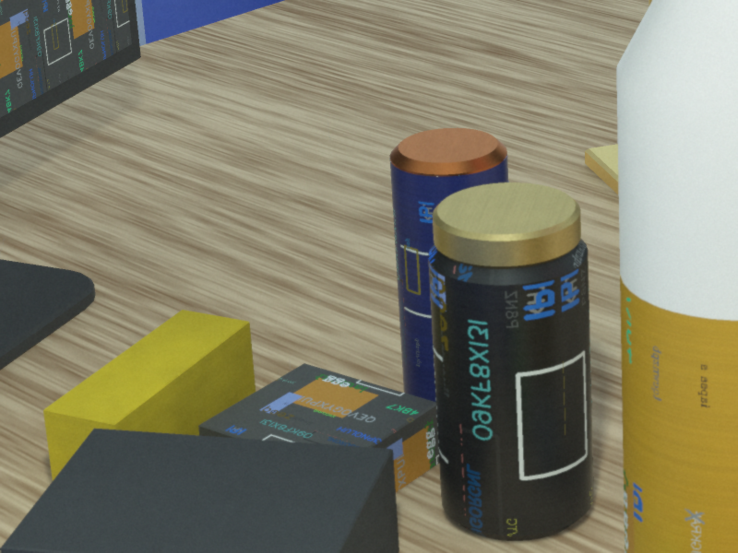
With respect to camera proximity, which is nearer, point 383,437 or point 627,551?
point 627,551

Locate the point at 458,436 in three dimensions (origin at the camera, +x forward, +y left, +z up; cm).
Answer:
(94.9, -3.7, -6.7)

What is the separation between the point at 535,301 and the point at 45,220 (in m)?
0.494

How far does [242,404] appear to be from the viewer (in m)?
1.029

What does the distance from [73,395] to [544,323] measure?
0.224 metres

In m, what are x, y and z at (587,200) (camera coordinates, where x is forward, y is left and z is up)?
(1.311, -0.126, 0.044)

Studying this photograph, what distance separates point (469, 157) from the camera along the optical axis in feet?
3.309

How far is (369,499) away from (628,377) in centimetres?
13.1

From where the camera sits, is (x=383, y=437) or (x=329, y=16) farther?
(x=329, y=16)

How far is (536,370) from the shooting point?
92.5 centimetres

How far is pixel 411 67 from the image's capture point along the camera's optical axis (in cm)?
155.2

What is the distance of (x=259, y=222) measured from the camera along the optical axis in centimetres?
131.0

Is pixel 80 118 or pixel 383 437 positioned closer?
pixel 383 437

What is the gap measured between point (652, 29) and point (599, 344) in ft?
1.230

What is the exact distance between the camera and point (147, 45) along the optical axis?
1.634 m

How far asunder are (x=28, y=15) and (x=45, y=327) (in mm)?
194

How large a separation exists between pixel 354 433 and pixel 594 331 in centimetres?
19.9

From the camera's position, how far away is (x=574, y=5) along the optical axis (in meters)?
1.662

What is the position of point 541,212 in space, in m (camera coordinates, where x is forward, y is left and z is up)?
(0.924, -0.070, 0.026)

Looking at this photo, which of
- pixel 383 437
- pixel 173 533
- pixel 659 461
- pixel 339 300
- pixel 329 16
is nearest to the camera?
pixel 659 461

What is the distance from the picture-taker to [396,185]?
3.349 ft

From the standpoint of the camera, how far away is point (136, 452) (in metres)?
0.951

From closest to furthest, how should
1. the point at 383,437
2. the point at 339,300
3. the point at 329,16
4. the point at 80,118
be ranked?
1. the point at 383,437
2. the point at 339,300
3. the point at 80,118
4. the point at 329,16
